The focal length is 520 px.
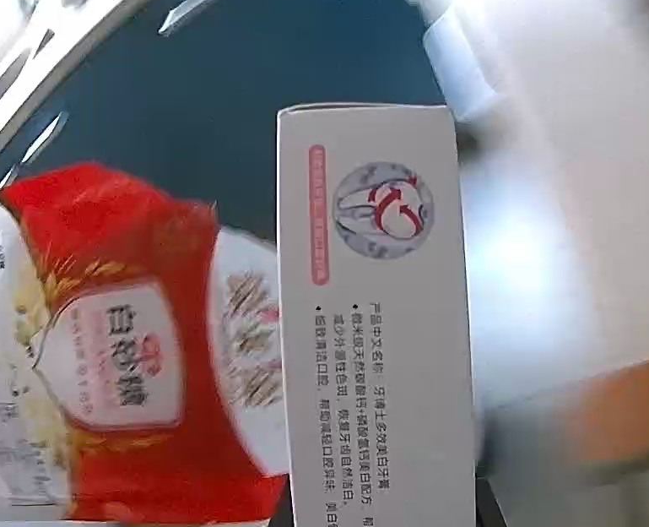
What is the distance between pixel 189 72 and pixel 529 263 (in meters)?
0.708

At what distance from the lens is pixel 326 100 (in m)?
0.957

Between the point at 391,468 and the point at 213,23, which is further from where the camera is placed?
the point at 213,23

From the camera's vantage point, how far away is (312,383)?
0.299 ft

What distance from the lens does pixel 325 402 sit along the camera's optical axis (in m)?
0.090

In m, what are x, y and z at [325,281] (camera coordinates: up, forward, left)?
(-0.003, 0.093, 0.000)

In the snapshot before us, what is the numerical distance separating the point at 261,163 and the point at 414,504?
105.0 cm

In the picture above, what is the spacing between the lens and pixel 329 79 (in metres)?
0.914

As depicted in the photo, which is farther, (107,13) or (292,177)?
(107,13)

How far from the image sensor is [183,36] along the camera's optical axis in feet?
2.565

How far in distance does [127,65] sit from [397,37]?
0.460 metres

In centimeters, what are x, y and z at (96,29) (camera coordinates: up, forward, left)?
(40.0, 74.3, 38.2)

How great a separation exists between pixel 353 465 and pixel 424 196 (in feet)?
0.166

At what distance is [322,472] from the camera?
89mm

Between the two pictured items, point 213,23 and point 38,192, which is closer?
point 38,192

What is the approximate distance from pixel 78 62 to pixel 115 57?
6.8 centimetres

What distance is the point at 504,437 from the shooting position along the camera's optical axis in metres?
0.832

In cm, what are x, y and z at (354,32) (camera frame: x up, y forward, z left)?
(39.6, 82.4, -4.0)

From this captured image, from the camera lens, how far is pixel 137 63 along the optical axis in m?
0.808

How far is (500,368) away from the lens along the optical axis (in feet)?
2.895

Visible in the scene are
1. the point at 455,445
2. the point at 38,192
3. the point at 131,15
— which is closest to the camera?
the point at 455,445

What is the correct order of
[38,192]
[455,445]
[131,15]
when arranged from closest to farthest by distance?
[455,445] → [38,192] → [131,15]
